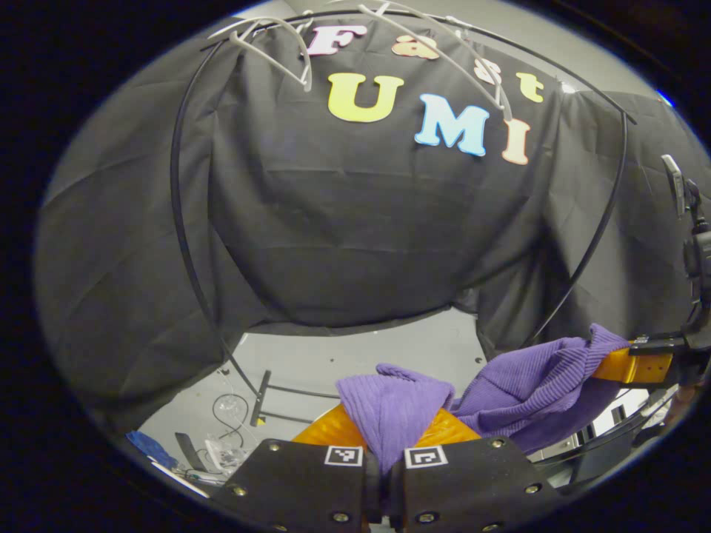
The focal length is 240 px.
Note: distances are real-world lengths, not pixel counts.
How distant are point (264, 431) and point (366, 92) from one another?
5.504 feet

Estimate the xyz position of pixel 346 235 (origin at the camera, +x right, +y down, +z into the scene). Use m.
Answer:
(-0.041, -0.154, 1.013)

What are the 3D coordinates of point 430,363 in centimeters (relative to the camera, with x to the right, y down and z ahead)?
(34.9, 52.5, 100.1)

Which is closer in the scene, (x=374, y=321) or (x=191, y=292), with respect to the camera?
(x=191, y=292)

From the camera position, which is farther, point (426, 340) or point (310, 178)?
point (426, 340)

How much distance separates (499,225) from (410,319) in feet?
2.488

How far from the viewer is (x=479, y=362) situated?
1.005m

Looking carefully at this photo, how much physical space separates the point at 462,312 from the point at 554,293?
0.582m

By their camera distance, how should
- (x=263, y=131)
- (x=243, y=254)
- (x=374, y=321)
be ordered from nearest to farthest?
(x=263, y=131)
(x=243, y=254)
(x=374, y=321)

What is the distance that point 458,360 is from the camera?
101.9cm

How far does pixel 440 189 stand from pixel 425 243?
0.978ft

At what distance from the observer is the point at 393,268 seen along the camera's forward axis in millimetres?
1095

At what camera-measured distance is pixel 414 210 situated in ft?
3.257

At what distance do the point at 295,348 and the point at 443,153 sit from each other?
48.71 inches

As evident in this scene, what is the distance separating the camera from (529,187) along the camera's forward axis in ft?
3.094

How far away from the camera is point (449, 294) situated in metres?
1.249

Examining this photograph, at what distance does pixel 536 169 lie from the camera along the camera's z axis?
884 mm

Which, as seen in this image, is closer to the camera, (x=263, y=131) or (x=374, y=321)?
(x=263, y=131)

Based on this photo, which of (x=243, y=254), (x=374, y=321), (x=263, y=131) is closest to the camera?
(x=263, y=131)

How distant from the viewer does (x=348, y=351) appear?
3.473 feet

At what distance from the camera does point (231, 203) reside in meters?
0.896

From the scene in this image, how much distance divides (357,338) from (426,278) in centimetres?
48.9

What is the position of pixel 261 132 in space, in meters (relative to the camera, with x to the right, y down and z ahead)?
(-0.410, -0.637, 0.790)
